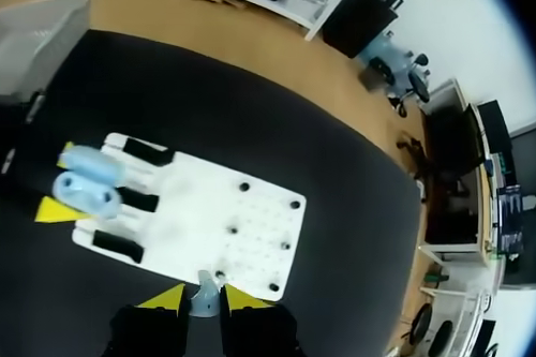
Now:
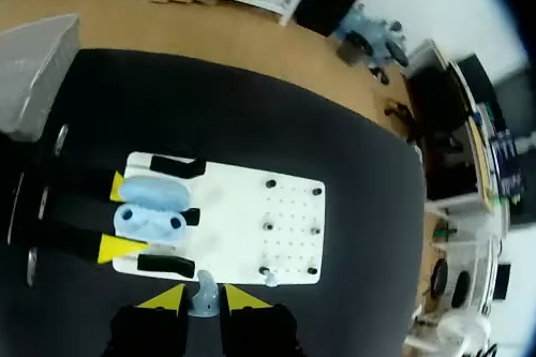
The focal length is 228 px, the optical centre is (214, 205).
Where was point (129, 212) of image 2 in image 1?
[69, 180]
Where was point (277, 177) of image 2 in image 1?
[252, 181]
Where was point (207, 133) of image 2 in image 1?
[189, 125]
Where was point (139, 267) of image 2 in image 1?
[94, 243]
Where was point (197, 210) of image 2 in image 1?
[156, 197]
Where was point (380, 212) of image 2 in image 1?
[363, 239]
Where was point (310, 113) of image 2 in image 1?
[304, 122]
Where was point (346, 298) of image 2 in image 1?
[309, 323]
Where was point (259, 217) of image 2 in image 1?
[225, 218]
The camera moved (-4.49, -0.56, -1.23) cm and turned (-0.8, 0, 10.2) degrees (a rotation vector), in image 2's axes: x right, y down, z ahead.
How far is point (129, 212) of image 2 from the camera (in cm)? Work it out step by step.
Same point in image 1: (69, 180)
Lens distortion: too large to triangulate
Depth by eye ≈ 14.8 cm
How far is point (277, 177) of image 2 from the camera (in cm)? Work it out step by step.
Same point in image 1: (252, 181)
Lens distortion: small
Without the rotation = (252, 181) rotated by (0.8, 0, -10.2) degrees = (247, 171)
Shift in x = 247 − 277 = -30 px
Pixels from centre = 247 − 214 = 33 px
Depth = (focal length × move right − pixels from centre × move ahead) ÷ shift = (228 × (-4.49) − 33 × (-1.23)) ÷ (-30) = (-1023.72 − (-40.59)) ÷ (-30) = -983.13 ÷ (-30) = 32.8 cm
